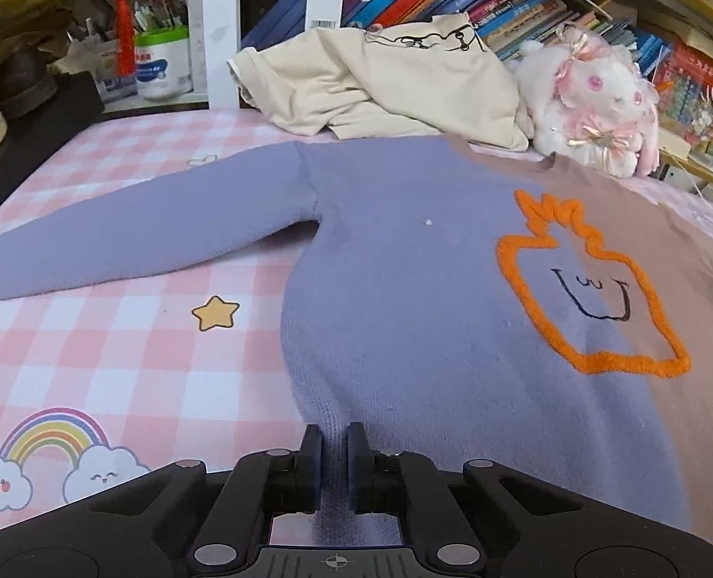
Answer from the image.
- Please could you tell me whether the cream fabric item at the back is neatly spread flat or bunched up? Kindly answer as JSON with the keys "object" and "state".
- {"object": "cream fabric item", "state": "bunched up"}
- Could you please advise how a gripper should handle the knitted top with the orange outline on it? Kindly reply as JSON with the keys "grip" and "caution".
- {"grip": "pinch a fold of the fabric gently and lift slowly", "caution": "avoid snagging the knit or pulling on the raised orange outline"}
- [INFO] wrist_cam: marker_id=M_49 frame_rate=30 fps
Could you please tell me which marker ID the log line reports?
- The log line reports the marker ID M_49.
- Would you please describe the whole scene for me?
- A purple and brownish-pink sweater lies on a pink and white checked cloth, with a black two-jawed gripper at the bottom of the view. Behind the sweater are a cream cloth item and a white and pink plush toy. Shelves of books and assorted items fill the background.
- The pink checked bedspread located at [60, 351] — depth?
- 7.2 in.
